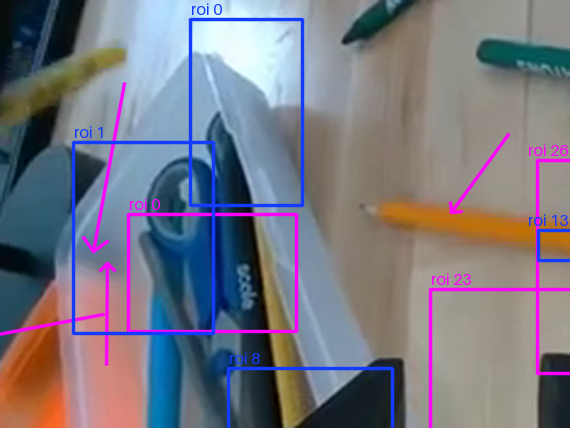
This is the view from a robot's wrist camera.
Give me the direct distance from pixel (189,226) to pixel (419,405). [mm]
~151 mm
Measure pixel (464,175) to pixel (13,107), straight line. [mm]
I get 145 mm.
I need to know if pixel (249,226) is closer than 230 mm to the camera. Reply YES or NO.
NO
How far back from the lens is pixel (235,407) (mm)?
Maybe 290 mm.
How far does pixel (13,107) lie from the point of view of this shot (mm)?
Roughly 265 mm.
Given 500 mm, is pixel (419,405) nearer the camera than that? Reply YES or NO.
YES
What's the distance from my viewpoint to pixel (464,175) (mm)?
243 mm.
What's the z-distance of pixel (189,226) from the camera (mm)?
I'd say 346 mm.
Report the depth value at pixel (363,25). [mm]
Pixel (363,25) sits about 308 mm away.
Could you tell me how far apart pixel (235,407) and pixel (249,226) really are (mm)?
Roughly 69 mm.
